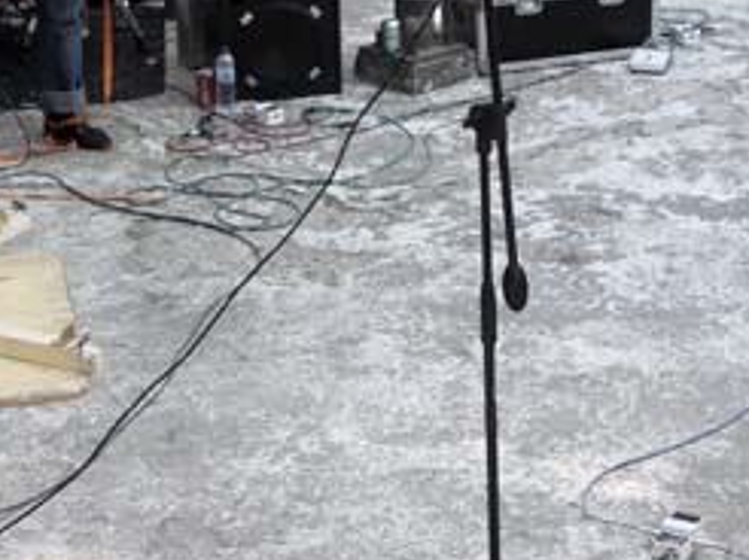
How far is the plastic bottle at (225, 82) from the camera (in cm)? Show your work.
Opposite edges: (223, 49), (227, 108)
Physical span ≈ 19.9 cm
Span in pixels = √((227 - 223)² + (108 - 49)²) = 59 px
Focal length ≈ 2110 px
Distance = focal length × physical span / span in pixels = 2110 × 19.9 / 59 = 711.7 cm
